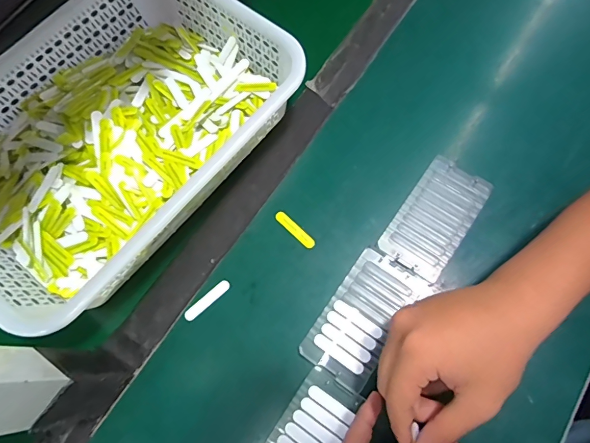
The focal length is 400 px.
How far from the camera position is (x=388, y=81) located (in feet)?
1.513

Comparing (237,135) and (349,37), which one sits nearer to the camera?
(237,135)

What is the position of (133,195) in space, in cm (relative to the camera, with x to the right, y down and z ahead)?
(-15.5, -2.5, 39.7)

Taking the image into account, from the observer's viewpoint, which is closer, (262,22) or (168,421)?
(168,421)

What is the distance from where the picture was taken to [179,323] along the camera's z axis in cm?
39.6

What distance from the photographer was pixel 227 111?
1.437ft

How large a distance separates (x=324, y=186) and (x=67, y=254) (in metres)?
0.265

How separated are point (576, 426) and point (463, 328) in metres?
0.270

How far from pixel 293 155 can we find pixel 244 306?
171mm

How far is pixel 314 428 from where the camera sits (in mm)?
344

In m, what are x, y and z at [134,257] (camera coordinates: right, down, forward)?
(-0.151, 0.034, 0.389)

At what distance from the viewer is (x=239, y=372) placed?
1.220ft

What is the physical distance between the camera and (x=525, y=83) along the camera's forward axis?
0.453 meters

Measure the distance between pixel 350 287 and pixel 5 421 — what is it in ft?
0.885

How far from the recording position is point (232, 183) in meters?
0.446

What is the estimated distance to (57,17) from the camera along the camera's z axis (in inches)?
17.41

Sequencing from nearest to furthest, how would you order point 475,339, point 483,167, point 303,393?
1. point 475,339
2. point 303,393
3. point 483,167

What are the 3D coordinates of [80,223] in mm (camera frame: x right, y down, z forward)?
(-209, 2, 407)

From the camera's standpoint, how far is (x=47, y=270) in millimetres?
407

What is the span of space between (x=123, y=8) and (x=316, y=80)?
0.238m

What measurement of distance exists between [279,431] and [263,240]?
0.176 metres

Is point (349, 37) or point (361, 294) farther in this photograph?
point (349, 37)

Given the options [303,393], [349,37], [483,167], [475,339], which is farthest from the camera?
[349,37]
